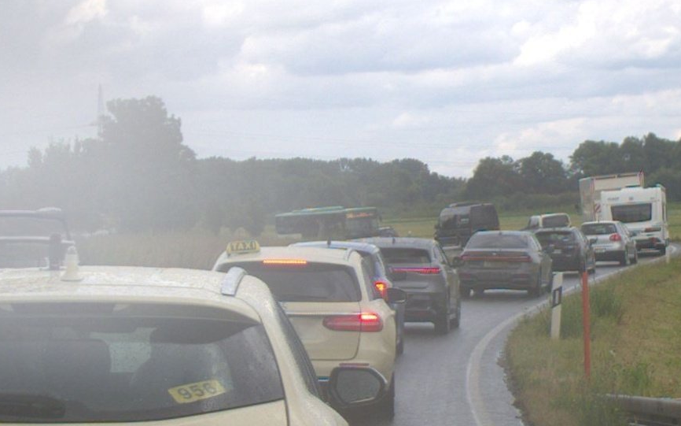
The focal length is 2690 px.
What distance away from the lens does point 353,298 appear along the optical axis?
22.0m

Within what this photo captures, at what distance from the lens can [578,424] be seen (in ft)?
69.5

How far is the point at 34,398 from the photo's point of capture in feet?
27.9

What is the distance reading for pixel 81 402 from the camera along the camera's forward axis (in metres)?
7.44

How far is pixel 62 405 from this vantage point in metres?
7.35

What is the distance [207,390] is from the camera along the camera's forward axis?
7691mm

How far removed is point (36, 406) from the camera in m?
8.47

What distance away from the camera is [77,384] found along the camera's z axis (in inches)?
301
